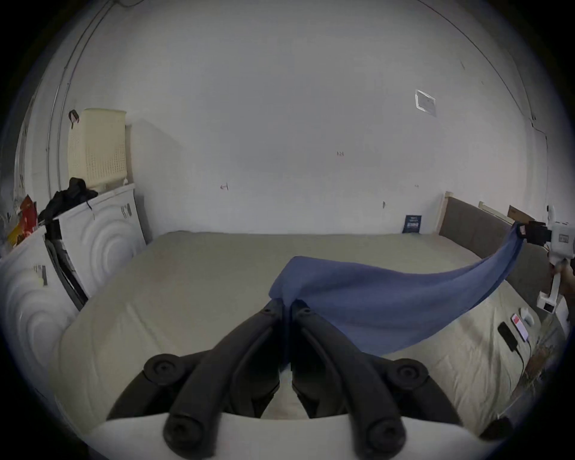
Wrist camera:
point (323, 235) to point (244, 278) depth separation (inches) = 14.6
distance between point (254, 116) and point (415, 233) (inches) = 51.2
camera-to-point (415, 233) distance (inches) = 40.4
